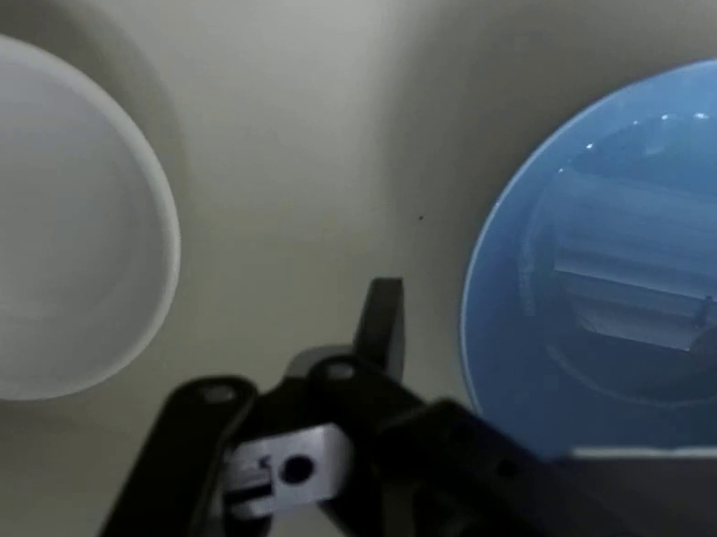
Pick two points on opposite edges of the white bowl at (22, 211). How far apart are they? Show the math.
True size ≈ 13.4 cm
Edges: (23, 41), (23, 400)
Apparent size = 400 - 41 = 359 px
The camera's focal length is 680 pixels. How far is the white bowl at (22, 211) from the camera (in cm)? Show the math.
Distance from the camera = focal length × true size / apparent size = 680 × 13.4 / 359 = 25.4 cm
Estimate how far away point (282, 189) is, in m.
0.266
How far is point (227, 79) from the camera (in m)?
0.255
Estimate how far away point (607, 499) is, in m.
0.085
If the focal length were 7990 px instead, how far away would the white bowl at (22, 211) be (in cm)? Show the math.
Distance from the camera = focal length × true size / apparent size = 7990 × 13.4 / 359 = 298.2 cm
